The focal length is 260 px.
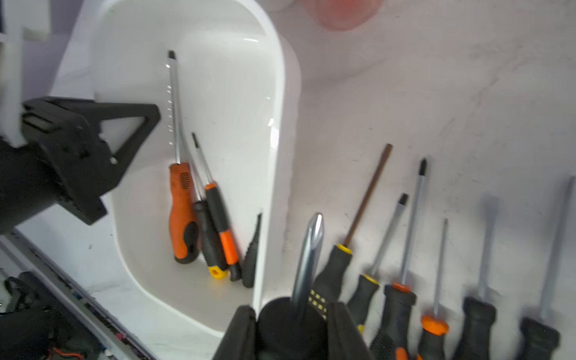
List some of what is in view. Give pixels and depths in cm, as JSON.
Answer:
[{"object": "screwdriver", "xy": [309, 253], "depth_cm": 8.8}, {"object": "orange-handled driver", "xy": [183, 216], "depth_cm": 26.8}, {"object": "storage box", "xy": [284, 103], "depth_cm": 15.1}]

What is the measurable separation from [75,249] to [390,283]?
16.87 inches

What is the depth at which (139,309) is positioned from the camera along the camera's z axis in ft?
1.075

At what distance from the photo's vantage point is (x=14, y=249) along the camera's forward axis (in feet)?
1.438

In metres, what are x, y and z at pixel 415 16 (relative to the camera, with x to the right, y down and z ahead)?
(0.124, -0.148, 0.249)

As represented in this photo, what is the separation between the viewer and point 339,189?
0.838ft

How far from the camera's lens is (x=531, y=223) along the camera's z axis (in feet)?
0.654

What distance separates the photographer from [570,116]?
19.8 centimetres

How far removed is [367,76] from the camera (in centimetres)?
26.0

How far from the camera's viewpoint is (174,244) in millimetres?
273

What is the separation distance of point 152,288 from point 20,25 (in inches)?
8.41

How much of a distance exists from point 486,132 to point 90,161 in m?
0.309

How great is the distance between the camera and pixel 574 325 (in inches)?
7.27

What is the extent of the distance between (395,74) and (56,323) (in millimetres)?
514

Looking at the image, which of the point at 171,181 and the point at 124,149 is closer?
the point at 124,149

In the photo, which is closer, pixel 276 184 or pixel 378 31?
pixel 276 184

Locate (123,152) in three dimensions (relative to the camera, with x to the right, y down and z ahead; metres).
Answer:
(-0.143, -0.023, 0.226)
